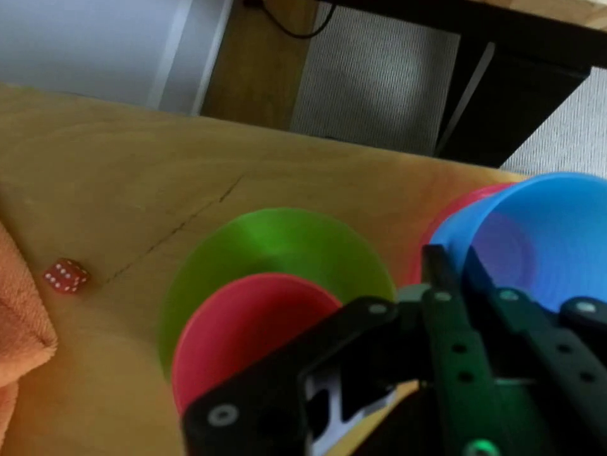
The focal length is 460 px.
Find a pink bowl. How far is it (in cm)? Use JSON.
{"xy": [269, 306], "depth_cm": 20.1}
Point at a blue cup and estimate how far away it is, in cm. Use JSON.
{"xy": [567, 239], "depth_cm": 19.9}
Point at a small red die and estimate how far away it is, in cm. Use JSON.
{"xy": [67, 276], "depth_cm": 26.4}
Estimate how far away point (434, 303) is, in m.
0.123
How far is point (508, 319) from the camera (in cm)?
11.5
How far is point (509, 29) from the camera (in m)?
0.424
